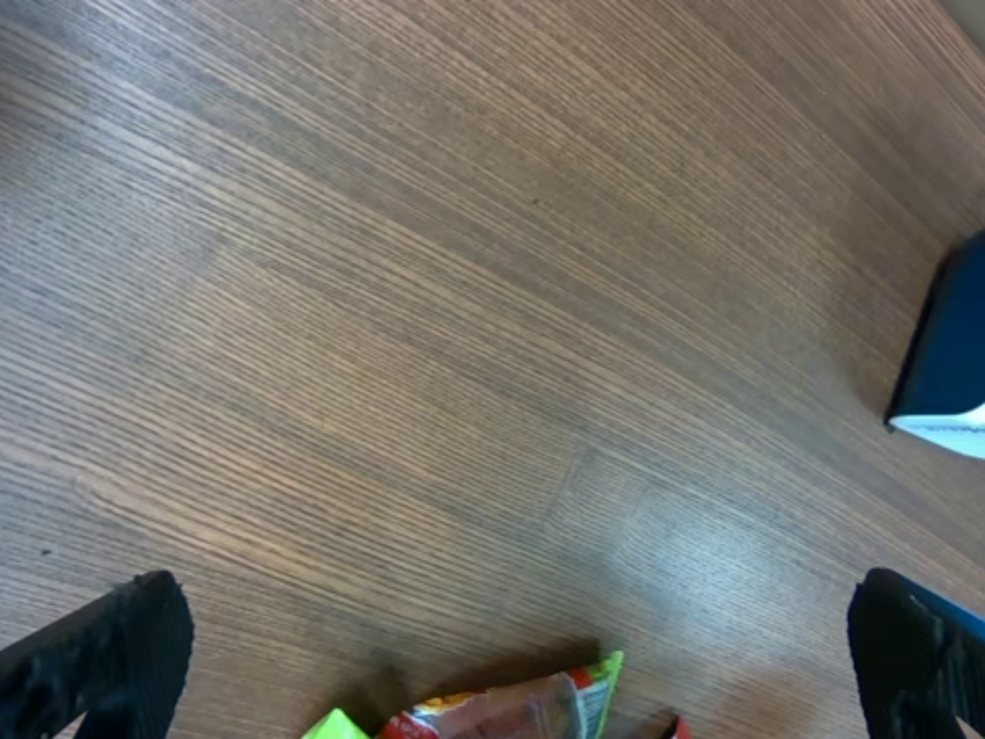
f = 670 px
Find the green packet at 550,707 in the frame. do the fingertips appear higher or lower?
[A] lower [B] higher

[B]

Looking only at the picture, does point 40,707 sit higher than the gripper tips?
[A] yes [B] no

[B]

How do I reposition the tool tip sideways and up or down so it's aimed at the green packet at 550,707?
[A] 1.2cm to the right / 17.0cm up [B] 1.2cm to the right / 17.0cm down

[B]

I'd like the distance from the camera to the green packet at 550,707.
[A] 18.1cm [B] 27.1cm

[B]

